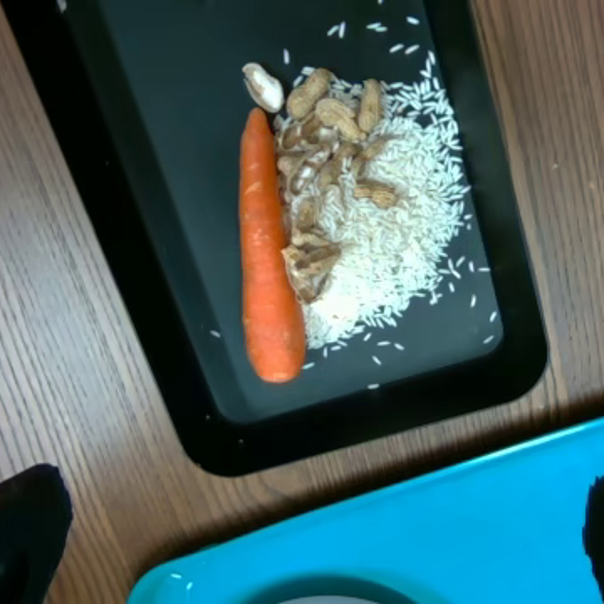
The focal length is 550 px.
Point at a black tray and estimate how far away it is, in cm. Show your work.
Location: (123, 101)
Edges: (102, 243), (499, 138)
Span in the image = sqrt((499 - 102)**2 + (243 - 138)**2) = 411 px
Real span ~ 19.3 cm
Depth = focal length * real span / span in the image = 550 * 19.3 / 411 = 25.8 cm
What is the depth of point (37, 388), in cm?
31.1
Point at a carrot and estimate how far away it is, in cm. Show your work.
Location: (272, 319)
Edges: (250, 114), (280, 382)
Span in the image = sqrt((280 - 250)**2 + (382 - 114)**2) = 270 px
Real span ~ 13.2 cm
Depth = focal length * real span / span in the image = 550 * 13.2 / 270 = 26.9 cm
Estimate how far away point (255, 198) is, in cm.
26.1
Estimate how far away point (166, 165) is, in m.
0.279
